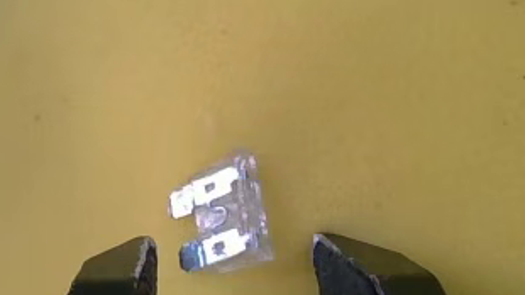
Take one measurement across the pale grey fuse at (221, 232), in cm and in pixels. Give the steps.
Real size ≈ 1.8 cm
Endpoints: (210, 172), (229, 269)
Apparent size = sqrt((229 - 210)^2 + (269 - 172)^2) = 99 px
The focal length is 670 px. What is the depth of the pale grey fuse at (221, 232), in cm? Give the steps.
Depth = focal length * real size / apparent size = 670 * 1.8 / 99 = 12.2 cm
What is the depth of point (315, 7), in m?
0.113
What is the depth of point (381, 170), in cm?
10.2
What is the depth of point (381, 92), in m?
0.103
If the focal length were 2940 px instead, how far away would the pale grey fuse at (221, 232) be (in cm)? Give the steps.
Depth = focal length * real size / apparent size = 2940 * 1.8 / 99 = 53.5 cm
